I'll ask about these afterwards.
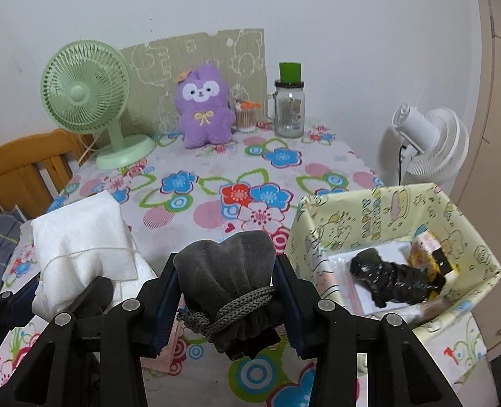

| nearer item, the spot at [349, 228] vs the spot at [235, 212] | spot at [349, 228] |
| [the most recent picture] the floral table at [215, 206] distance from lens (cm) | 37.1 |
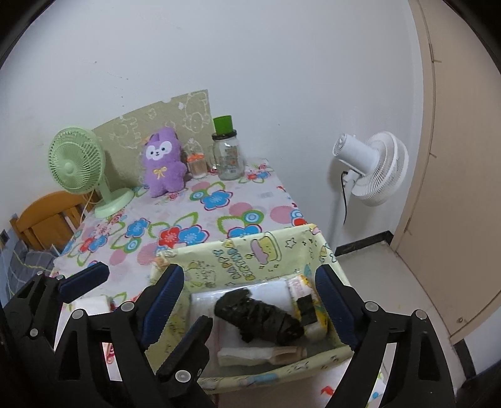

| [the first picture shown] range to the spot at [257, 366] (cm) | 18.3 |
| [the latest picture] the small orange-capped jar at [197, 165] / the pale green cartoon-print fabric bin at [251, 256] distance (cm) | 44.9 |
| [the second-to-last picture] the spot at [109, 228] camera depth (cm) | 12.3 |
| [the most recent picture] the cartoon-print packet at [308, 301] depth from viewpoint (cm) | 18.2 |
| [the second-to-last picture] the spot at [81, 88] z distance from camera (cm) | 33.3 |
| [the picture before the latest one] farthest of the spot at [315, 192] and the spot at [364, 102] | spot at [364, 102] |
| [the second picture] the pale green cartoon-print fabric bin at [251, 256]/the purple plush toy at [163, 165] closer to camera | pale green cartoon-print fabric bin |
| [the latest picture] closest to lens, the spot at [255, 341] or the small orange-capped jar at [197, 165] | spot at [255, 341] |
